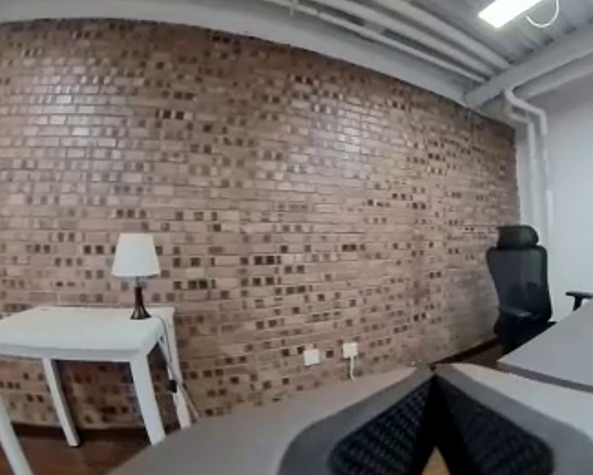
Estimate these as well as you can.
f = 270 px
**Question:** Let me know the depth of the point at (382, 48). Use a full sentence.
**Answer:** Measured from the camera, the point at (382, 48) is 1736 mm away.

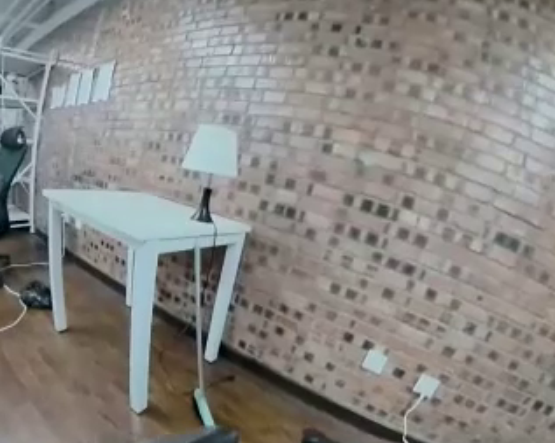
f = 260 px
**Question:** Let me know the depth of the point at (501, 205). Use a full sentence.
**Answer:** Measured from the camera, the point at (501, 205) is 802 mm away.

